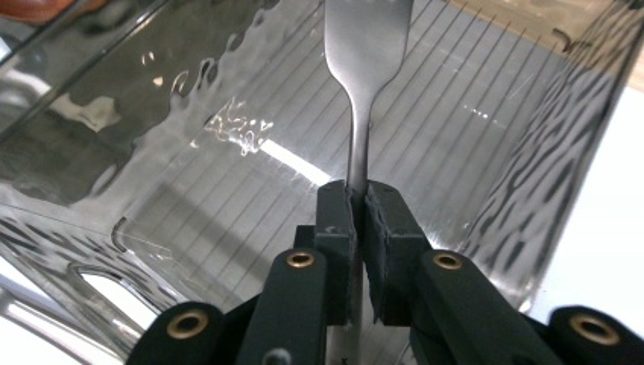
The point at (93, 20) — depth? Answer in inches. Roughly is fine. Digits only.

5

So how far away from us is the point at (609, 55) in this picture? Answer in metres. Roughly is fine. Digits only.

0.13

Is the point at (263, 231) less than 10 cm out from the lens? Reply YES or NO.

NO

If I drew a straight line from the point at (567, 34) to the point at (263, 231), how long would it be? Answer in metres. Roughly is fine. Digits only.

0.22

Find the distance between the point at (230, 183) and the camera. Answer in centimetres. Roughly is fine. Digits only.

18

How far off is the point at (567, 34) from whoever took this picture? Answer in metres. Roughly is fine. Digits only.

0.20

